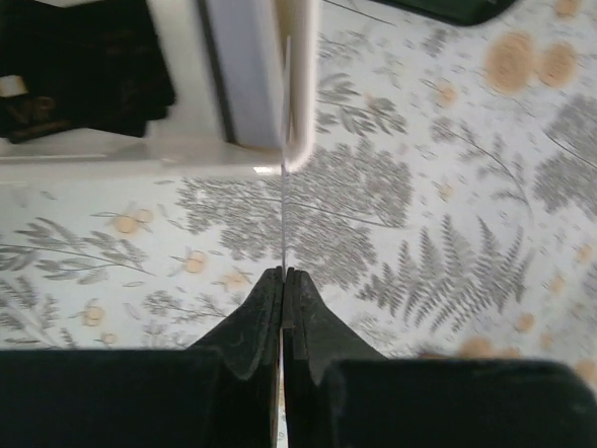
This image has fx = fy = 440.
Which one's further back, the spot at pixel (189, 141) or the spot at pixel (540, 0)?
spot at pixel (540, 0)

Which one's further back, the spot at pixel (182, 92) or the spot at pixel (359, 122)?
spot at pixel (359, 122)

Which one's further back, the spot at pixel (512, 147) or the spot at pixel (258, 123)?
spot at pixel (512, 147)

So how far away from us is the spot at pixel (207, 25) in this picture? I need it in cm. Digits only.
22.3

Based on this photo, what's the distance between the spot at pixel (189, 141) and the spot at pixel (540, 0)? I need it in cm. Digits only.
24.4

